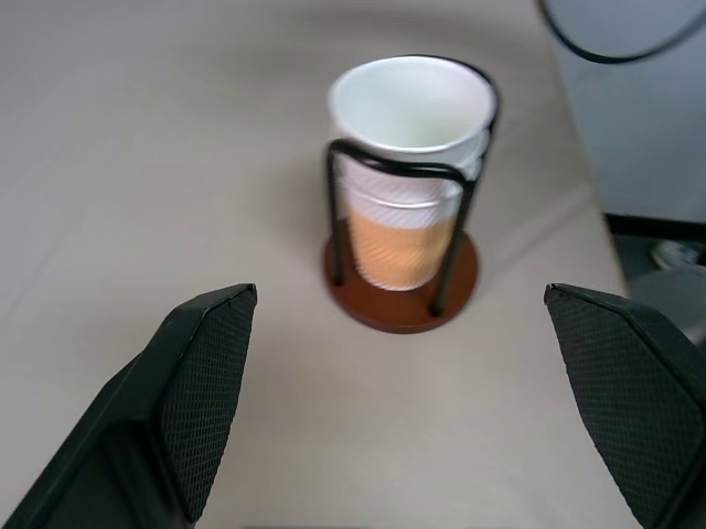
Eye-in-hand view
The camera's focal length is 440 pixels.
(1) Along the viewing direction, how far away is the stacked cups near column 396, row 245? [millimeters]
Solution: 236 mm
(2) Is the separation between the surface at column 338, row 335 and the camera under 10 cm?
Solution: No
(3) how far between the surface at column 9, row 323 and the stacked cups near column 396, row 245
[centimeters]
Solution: 26.3 cm
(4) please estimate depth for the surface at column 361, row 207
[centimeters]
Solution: 22.1 cm
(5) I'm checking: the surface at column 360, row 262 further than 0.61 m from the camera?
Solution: No
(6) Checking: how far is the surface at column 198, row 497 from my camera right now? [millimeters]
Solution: 69 mm
